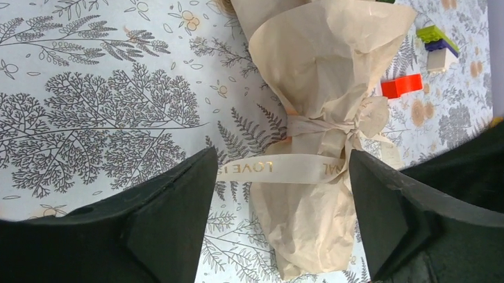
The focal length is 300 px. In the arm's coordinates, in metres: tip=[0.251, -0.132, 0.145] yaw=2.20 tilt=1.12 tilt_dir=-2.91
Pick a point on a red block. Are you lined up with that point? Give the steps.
Red block: at (406, 84)
Where the gripper would land if it went straight down: (186, 154)
Gap right in the image ≈ 0.329 m
Gap up in the image ≈ 0.103 m
Image right, in the arm's axes = (cos(yaw), sin(yaw)) = (cos(2.20), sin(2.20)) = (-0.589, 0.808)
Image up, in the arm's axes = (-sin(yaw), cos(yaw)) = (-0.808, -0.589)
Move = gap right × image right + gap up × image up = 0.329 × (-0.589, 0.808) + 0.103 × (-0.808, -0.589) = (-0.277, 0.205) m
Target = tip + move = (0.251, -0.132) + (-0.277, 0.205) = (-0.026, 0.073) m
Distance to move = √((-0.277)² + 0.205²) = 0.345 m
Lined up (within 0.02 m)? 0.345 ≥ 0.02, so no
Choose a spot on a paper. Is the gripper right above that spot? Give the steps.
Paper: at (326, 37)
Where the gripper would land if it went straight down: (186, 154)
Gap right in the image ≈ 0.082 m
Gap up in the image ≈ 0.097 m
Image right, in the arm's axes = (cos(yaw), sin(yaw)) = (cos(2.20), sin(2.20)) = (-0.589, 0.808)
Image up, in the arm's axes = (-sin(yaw), cos(yaw)) = (-0.808, -0.589)
Move = gap right × image right + gap up × image up = 0.082 × (-0.589, 0.808) + 0.097 × (-0.808, -0.589) = (-0.127, 0.009) m
Target = tip + move = (0.251, -0.132) + (-0.127, 0.009) = (0.124, -0.123) m
Distance to move = √((-0.127)² + 0.009²) = 0.127 m
Lined up (within 0.02 m)? 0.127 ≥ 0.02, so no
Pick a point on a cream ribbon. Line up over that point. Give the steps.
Cream ribbon: at (287, 168)
Where the gripper would land if it went straight down: (186, 154)
Gap right in the image ≈ 0.070 m
Gap up in the image ≈ -0.011 m
Image right, in the arm's axes = (cos(yaw), sin(yaw)) = (cos(2.20), sin(2.20)) = (-0.589, 0.808)
Image up, in the arm's axes = (-sin(yaw), cos(yaw)) = (-0.808, -0.589)
Move = gap right × image right + gap up × image up = 0.070 × (-0.589, 0.808) + (-0.011) × (-0.808, -0.589) = (-0.032, 0.063) m
Target = tip + move = (0.251, -0.132) + (-0.032, 0.063) = (0.219, -0.069) m
Distance to move = √((-0.032)² + 0.063²) = 0.071 m
Lined up before moving (within 0.02 m)? 0.071 ≥ 0.02, so no
